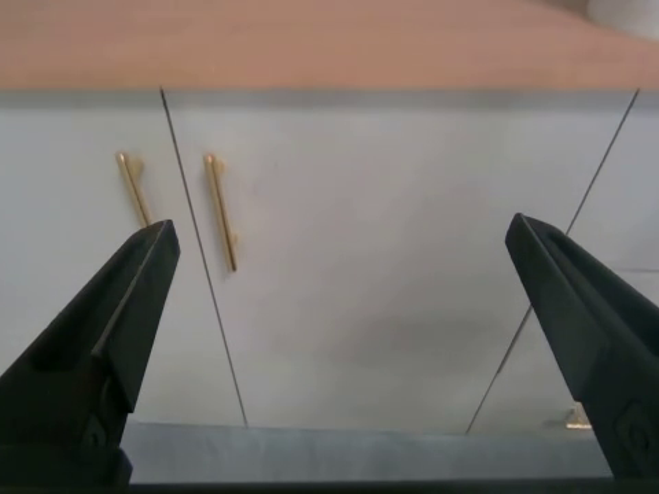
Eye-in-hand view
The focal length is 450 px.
Point to any cupboard doors, then give the depth in cm.
x=353, y=247, 49.7 cm
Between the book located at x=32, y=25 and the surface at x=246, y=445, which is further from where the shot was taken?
I don't see the book anywhere in the frame.
Report the depth value at the surface at x=551, y=148. In cm, please.
Roughly 41.1 cm from the viewpoint.
